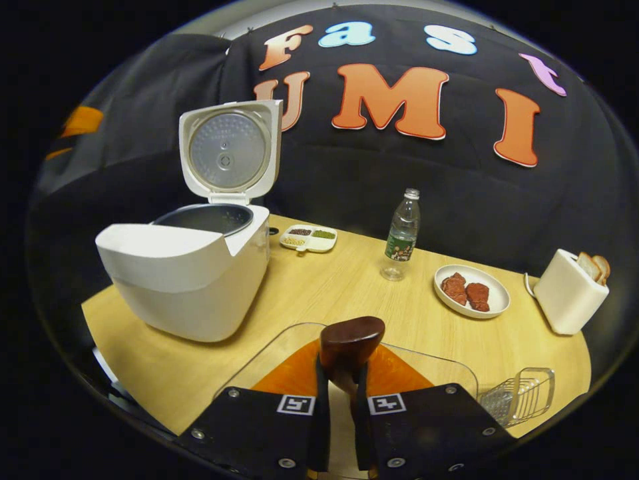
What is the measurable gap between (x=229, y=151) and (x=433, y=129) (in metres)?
0.52

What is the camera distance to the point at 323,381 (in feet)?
0.27

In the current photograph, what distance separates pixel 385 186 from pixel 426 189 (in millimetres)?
127

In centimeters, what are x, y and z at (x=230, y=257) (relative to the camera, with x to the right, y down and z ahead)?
(-10.3, 2.2, 23.0)

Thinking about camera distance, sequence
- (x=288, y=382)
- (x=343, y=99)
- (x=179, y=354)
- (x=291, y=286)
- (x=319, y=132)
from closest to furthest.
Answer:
(x=288, y=382) < (x=179, y=354) < (x=291, y=286) < (x=343, y=99) < (x=319, y=132)

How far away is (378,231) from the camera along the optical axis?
678mm

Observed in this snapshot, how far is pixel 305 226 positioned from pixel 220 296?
48.8 centimetres

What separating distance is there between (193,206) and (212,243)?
0.871 ft

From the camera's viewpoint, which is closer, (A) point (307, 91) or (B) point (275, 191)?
(A) point (307, 91)

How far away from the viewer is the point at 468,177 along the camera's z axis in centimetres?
46.6

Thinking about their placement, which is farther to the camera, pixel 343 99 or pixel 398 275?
pixel 343 99

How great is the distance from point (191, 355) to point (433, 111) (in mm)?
811

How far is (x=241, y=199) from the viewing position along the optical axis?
39.9cm

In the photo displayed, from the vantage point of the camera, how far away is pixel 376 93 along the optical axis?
1.531 feet

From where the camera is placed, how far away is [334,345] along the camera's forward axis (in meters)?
0.09

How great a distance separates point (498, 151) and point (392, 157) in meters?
0.33

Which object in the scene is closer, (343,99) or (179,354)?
(179,354)

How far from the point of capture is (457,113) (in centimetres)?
39.3

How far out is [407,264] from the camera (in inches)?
17.25

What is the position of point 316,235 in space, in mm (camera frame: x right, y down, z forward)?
(-9, -17, 636)

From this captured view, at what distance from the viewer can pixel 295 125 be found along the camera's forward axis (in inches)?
24.84

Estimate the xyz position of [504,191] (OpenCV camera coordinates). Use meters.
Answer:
(0.527, -0.167, 0.420)

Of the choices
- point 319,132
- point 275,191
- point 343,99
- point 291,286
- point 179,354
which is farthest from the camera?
point 275,191
